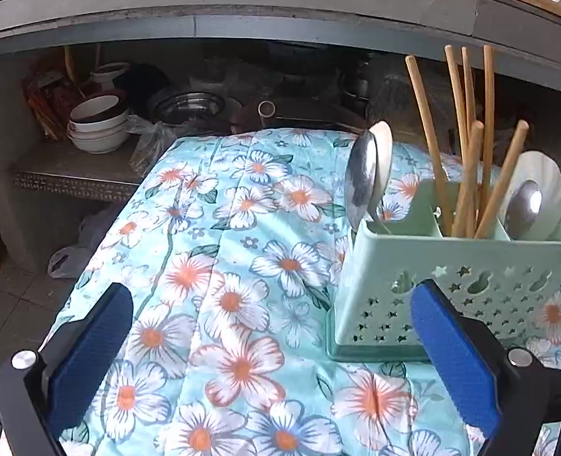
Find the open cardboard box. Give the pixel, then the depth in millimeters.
I can't see the open cardboard box here.

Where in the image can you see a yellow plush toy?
This photo doesn't show any yellow plush toy.

